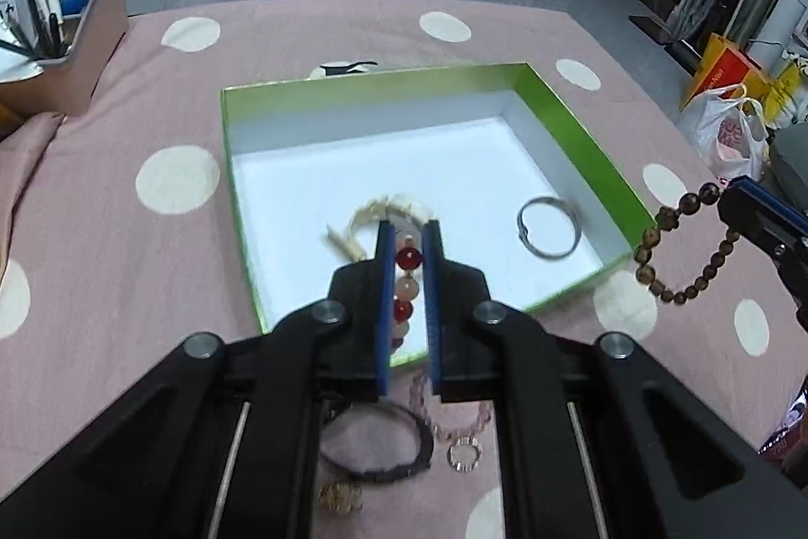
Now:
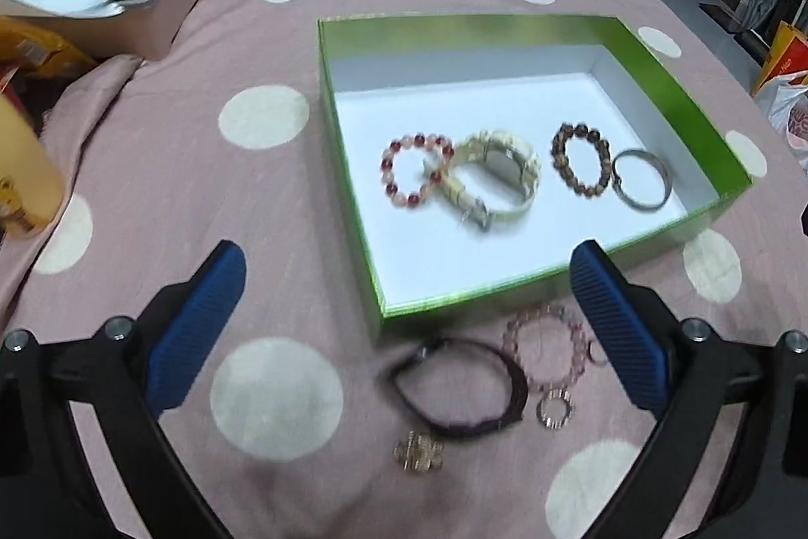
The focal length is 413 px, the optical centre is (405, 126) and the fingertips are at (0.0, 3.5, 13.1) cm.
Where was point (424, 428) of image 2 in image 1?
[342, 476]
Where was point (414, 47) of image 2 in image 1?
[315, 110]
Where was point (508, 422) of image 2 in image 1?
[418, 467]
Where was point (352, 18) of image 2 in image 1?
[253, 86]
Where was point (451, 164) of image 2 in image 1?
[354, 228]
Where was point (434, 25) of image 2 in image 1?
[337, 85]
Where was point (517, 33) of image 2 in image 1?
[423, 85]
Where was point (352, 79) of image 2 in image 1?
[257, 141]
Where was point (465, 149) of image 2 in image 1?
[367, 212]
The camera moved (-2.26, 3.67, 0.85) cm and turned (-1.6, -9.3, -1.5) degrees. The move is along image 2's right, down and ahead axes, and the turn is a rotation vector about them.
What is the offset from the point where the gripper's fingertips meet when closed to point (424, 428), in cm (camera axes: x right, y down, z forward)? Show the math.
In image 1: (342, 476)
Lens distortion: too large to triangulate
Estimated depth ≈ 17.3 cm
Right of the camera ≈ 1.0 cm
Down from the camera ≈ 15.8 cm
From the fingertips = (right, down, depth) − fingertips = (1.0, 15.8, 17.3) − (0.0, 3.5, 13.1) = (1.0, 12.3, 4.2) cm
Between the fingers? no
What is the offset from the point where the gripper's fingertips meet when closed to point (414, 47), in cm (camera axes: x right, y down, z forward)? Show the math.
In image 1: (315, 110)
Lens distortion: small
Corrected for the turn = (315, 110) rotated by (1.6, 9.3, 1.5) degrees = (384, 97)
Parallax in y = 97 − 47 = 50 px
Pixels from centre = 97 − 126 = -29 px
Depth = (focal length × move down − pixels from centre × move ahead) / parallax = (413 × 3.67 − (-29) × 0.85) / 50 = (1515.71 − (-24.65)) / 50 = 1540.36 / 50 = 30.8 cm
Right of the camera = (x − centre x) × depth / focal length = (414 − 405) × 30.8 / 413 = 0.7 cm
Down from the camera = (y − centre y) × depth / focal length = (47 − 126) × 30.8 / 413 = -5.9 cm
From the fingertips = (right, down, depth) − fingertips = (0.7, -5.9, 30.8) − (0.0, 3.5, 13.1) = (0.7, -9.4, 17.7) cm
Between the fingers? no
